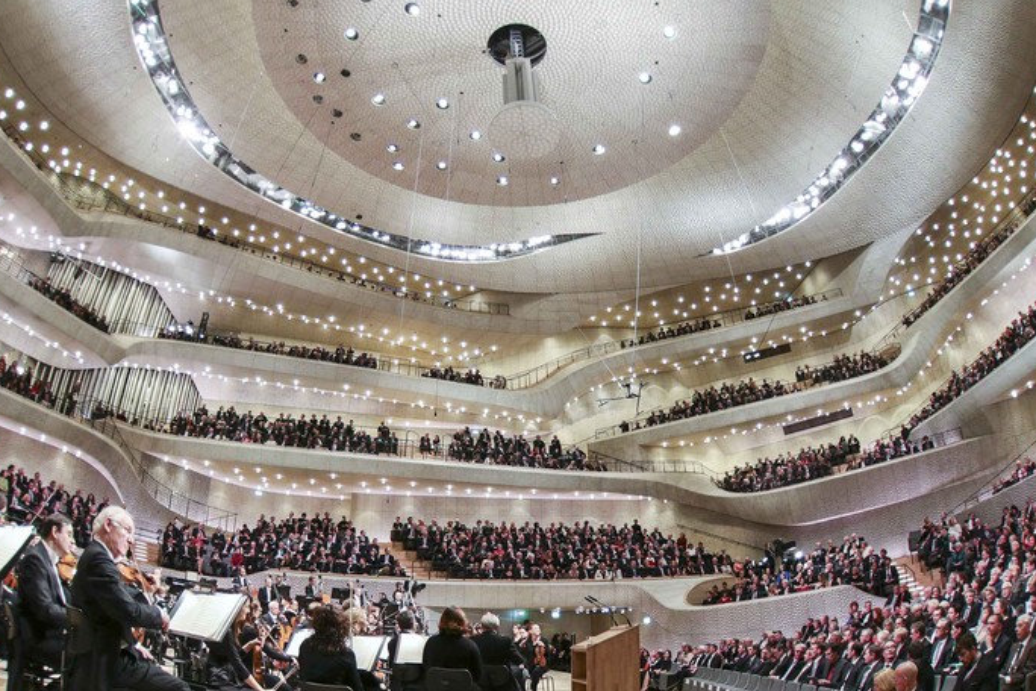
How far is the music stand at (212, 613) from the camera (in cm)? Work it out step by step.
Edges: (169, 611), (238, 615)
Actual size ≈ 34.6 cm
Size in the image = sqrt((238 - 169)^2 + (615 - 611)^2) = 69 px
Focal length ≈ 760 px
Distance from the camera = focal length * actual size / size in the image = 760 * 34.6 / 69 = 381.1 cm
